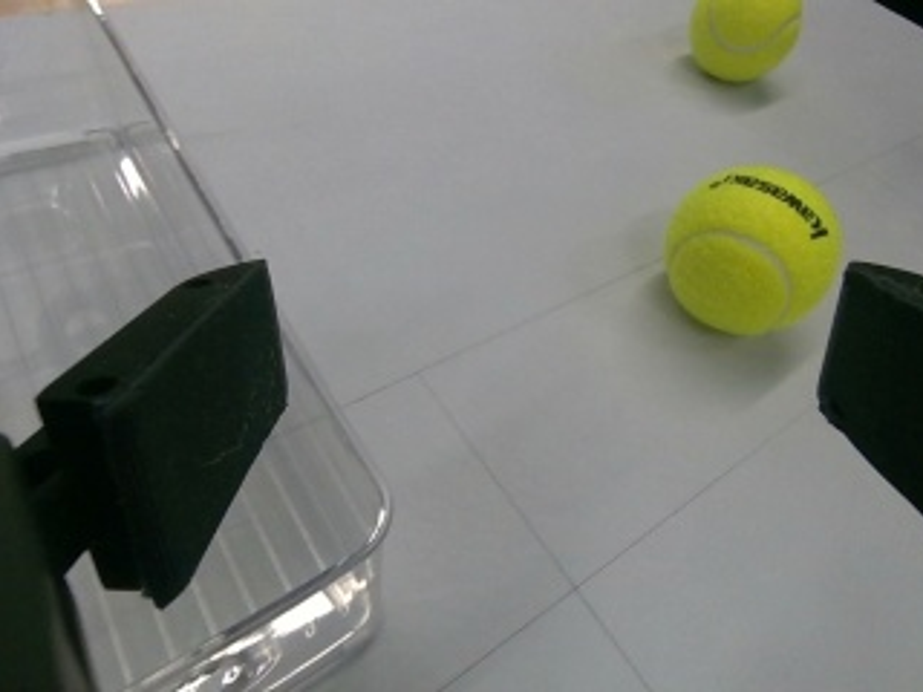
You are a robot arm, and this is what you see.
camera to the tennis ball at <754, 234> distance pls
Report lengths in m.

Depth: 0.221 m.

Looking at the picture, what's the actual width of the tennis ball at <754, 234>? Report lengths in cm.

Probably around 6.3 cm.

